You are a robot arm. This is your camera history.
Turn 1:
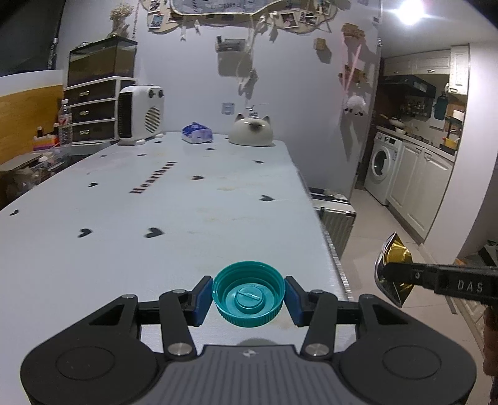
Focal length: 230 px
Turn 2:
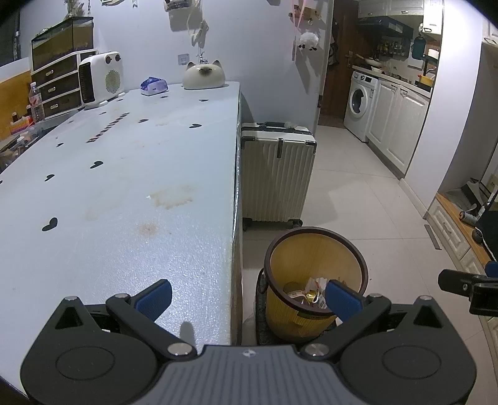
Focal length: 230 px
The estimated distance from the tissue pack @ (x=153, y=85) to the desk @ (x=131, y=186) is 70.9 cm.
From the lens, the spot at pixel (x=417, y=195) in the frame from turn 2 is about 151.6 cm away.
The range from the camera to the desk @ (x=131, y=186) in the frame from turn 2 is 28.7 cm.
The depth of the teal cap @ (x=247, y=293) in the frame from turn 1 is 14.4 cm.
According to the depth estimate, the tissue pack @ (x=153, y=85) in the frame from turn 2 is 73.7 cm from the camera.
